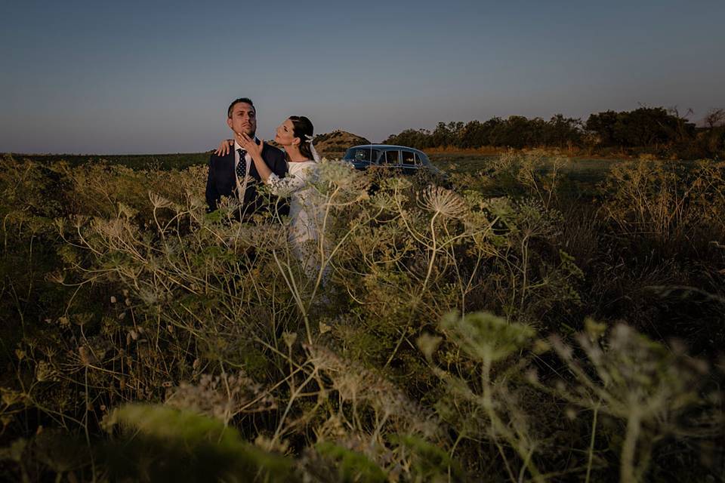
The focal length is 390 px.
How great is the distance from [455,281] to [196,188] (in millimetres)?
4358

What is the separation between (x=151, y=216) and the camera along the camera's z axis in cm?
813

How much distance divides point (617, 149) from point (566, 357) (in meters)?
30.8

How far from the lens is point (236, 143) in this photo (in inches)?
198

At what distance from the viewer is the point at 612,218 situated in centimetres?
671

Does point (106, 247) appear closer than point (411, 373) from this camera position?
No

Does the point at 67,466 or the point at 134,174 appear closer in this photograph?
the point at 67,466

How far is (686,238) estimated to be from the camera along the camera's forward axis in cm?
542

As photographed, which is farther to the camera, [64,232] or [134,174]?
[134,174]

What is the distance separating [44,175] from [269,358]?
9.01 metres

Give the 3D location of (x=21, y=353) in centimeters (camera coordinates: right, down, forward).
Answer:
(-186, 61, 211)

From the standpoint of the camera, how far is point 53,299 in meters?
3.48

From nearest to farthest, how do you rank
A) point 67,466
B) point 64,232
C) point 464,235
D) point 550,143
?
point 67,466
point 464,235
point 64,232
point 550,143

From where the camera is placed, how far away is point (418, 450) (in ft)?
4.75

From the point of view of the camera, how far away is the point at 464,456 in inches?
86.0

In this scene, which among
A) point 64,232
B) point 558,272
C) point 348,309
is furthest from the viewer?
point 64,232

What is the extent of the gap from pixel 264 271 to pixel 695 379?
2778 millimetres

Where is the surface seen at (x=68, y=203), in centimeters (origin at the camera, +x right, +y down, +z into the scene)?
(-679, -88, 896)

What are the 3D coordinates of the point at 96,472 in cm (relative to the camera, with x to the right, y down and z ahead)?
(-94, 81, 137)

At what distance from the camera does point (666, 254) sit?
5.50 meters

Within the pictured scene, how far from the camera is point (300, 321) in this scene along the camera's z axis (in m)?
2.93

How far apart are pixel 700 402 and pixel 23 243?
5450mm

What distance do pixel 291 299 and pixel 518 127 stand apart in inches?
2080
